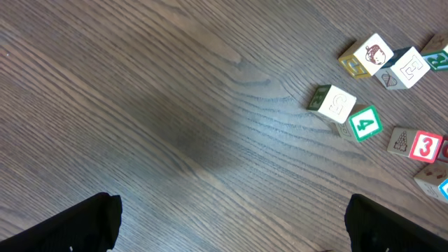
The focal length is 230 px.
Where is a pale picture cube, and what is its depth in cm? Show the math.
Location: (407, 67)
Edges: (391, 58), (415, 83)
Apparent size = √((415 - 391)² + (83 - 58)²) = 35 px
Actual size ≈ 3.4 cm
Distance = focal length · actual size / apparent size = 230 · 3.4 / 35 = 22.3 cm
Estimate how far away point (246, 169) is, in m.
0.259
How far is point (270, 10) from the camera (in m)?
0.241
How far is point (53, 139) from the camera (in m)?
0.243
